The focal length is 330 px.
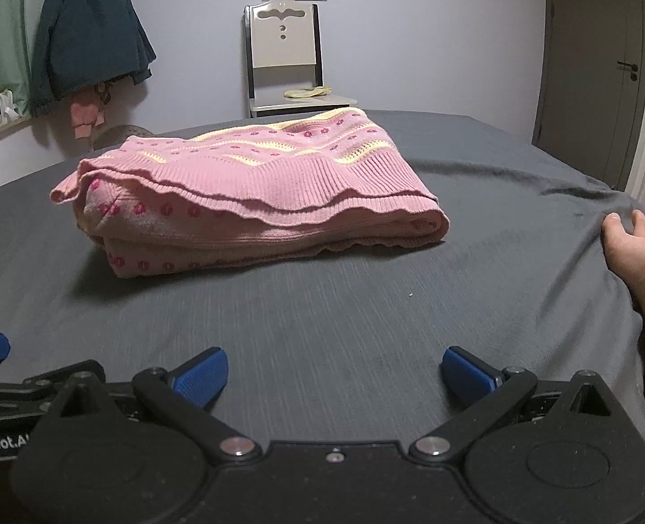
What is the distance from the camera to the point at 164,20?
1.164m

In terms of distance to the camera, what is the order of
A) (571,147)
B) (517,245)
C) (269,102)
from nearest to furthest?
(517,245) → (269,102) → (571,147)

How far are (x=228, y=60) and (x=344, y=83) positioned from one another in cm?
61.3

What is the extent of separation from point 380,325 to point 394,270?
0.159ft

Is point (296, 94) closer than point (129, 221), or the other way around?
point (129, 221)

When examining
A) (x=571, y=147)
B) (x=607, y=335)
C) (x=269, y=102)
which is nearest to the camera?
(x=607, y=335)

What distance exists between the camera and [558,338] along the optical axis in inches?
5.76

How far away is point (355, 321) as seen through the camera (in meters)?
0.167

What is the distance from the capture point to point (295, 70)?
4.757 ft

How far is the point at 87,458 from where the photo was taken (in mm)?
42

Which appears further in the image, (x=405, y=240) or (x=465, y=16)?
(x=465, y=16)

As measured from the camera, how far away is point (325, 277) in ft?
0.644

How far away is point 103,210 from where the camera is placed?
0.150 m

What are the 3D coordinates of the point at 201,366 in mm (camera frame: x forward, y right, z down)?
(107, -42, 36)

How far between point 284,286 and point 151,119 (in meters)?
1.670

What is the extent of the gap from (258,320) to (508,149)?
471 mm

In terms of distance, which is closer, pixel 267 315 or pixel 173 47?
pixel 267 315

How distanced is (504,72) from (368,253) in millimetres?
2303

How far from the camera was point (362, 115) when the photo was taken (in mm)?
292

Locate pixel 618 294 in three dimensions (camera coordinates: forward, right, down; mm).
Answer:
(175, 221, 22)

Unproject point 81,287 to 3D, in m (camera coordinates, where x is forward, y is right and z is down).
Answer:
(0.193, -0.172, 0.017)

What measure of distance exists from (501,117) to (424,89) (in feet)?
2.247

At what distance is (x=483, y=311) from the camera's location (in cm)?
16.8
